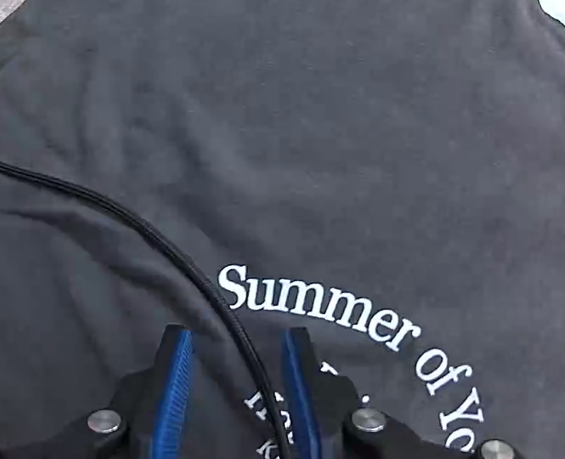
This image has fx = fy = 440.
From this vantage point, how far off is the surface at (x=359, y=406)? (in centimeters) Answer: Around 8.5 centimeters.
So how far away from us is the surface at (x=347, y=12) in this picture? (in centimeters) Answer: Around 14.7 centimeters.
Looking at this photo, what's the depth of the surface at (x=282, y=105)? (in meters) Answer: Around 0.142 meters.
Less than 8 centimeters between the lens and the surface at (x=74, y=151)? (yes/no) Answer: No.
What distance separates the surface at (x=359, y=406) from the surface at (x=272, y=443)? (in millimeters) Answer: Around 49 millimeters.
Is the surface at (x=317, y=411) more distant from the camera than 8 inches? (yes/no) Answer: No.
